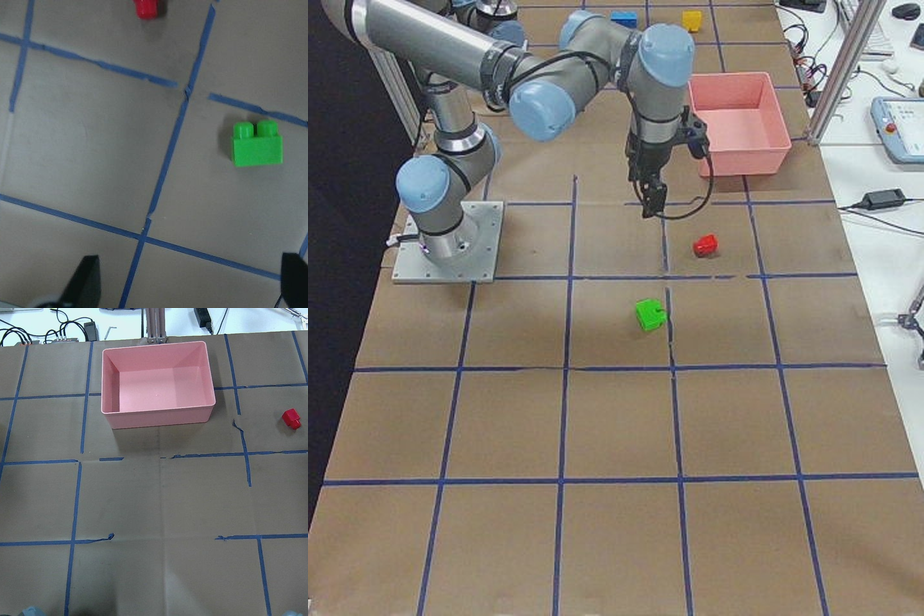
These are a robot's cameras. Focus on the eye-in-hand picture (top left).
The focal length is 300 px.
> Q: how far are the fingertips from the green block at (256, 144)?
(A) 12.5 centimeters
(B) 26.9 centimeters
B
